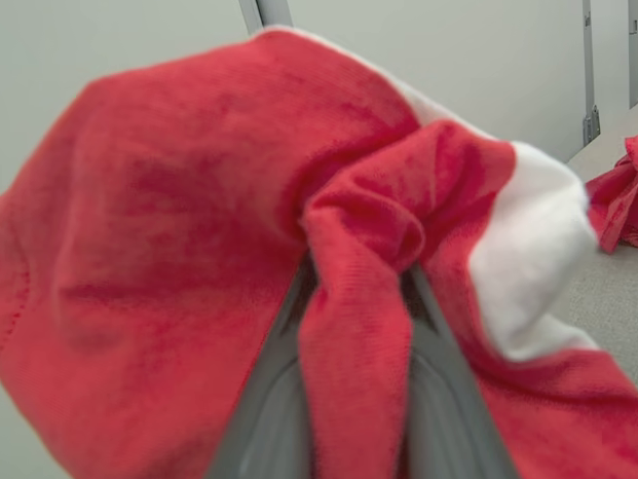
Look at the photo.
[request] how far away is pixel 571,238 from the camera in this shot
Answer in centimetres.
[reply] approximately 8.3 centimetres
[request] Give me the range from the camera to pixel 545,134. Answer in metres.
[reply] approximately 1.244 metres
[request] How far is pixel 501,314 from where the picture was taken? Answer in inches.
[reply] approximately 3.3 inches
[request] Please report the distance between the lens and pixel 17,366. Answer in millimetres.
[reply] approximately 124 millimetres
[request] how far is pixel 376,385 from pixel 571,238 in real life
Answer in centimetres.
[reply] approximately 4.3 centimetres
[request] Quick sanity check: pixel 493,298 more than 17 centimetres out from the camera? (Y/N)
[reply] N
